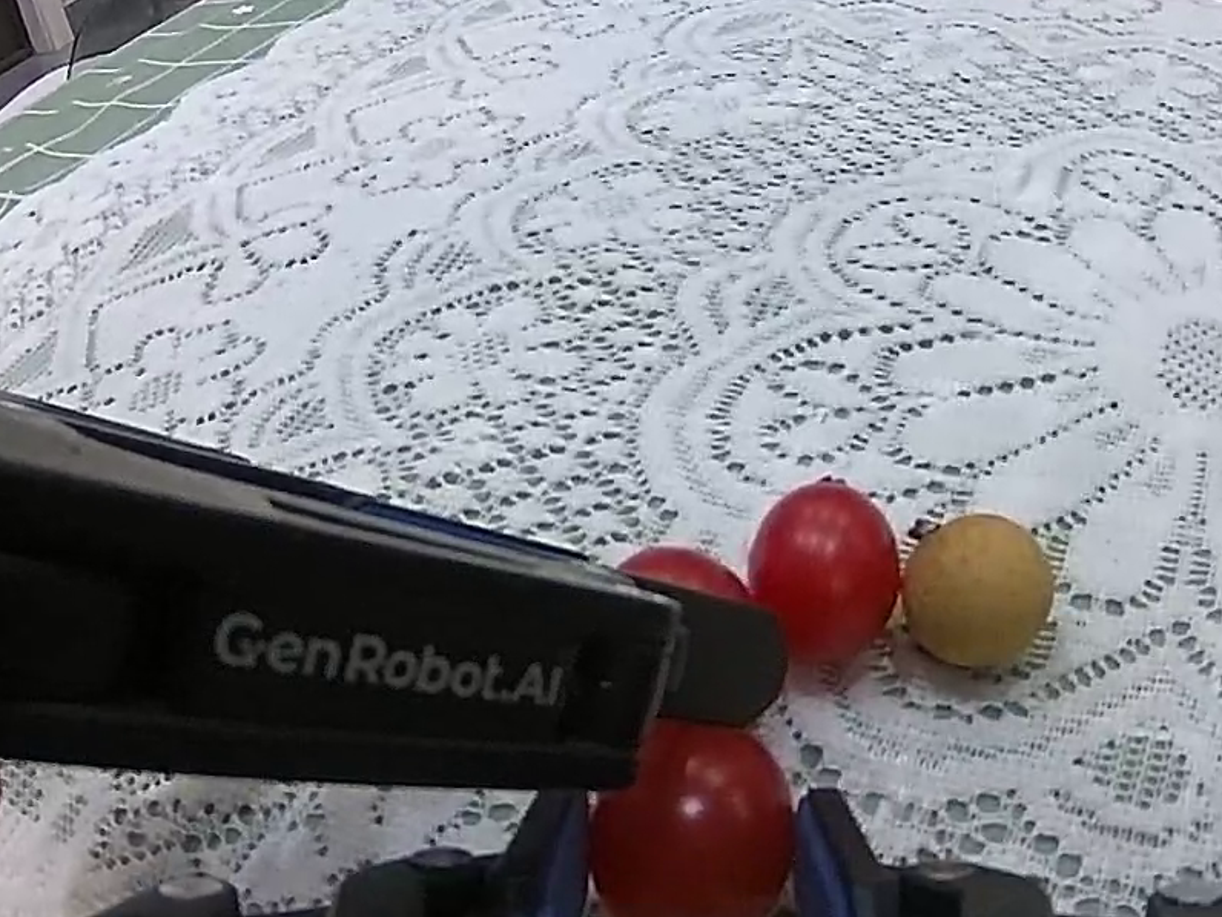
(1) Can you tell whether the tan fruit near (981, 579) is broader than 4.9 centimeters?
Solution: Nope.
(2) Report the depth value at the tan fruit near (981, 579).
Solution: 18.4 centimeters.
